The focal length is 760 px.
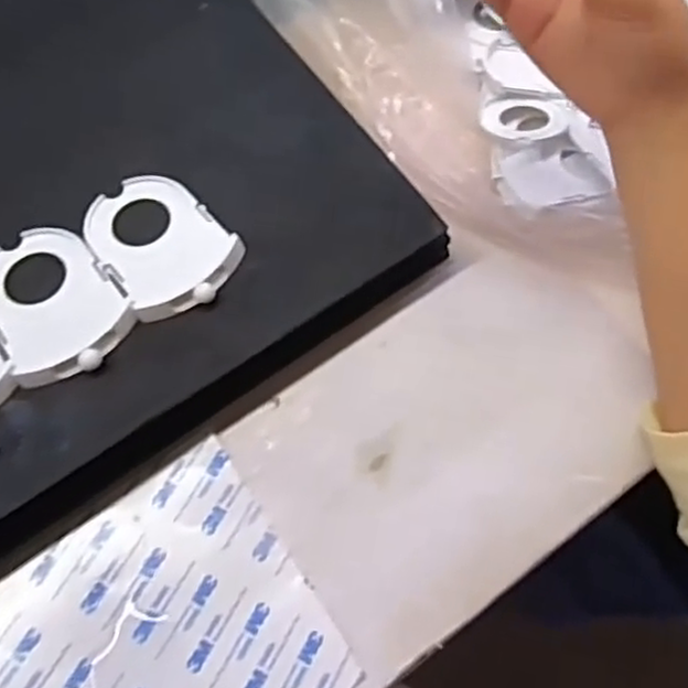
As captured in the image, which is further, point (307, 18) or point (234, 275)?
point (307, 18)

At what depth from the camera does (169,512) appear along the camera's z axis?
387 mm

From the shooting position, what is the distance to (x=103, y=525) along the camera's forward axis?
38.6cm

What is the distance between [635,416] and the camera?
1.242ft

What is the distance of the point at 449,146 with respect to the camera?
1.435 feet

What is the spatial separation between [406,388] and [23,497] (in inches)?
7.07

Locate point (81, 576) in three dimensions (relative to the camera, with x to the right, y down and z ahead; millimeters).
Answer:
(-116, 102, 379)

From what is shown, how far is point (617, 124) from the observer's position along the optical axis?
0.324m

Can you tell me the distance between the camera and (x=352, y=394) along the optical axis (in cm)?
40.2

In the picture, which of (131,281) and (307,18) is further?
(307,18)

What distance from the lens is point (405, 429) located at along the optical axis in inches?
15.44

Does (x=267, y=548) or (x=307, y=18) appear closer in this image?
(x=267, y=548)

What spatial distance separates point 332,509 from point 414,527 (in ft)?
0.131

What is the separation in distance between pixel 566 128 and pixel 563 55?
0.111 meters

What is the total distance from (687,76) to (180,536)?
0.310m

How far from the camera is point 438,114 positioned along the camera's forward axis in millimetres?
443

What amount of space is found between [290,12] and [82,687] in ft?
1.230

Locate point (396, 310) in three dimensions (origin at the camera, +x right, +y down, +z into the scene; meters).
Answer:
(0.031, -0.020, 0.419)

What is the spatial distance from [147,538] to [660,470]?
25.1cm

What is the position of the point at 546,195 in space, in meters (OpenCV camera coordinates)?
(0.114, -0.084, 0.408)

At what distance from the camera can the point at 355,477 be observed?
0.386 metres
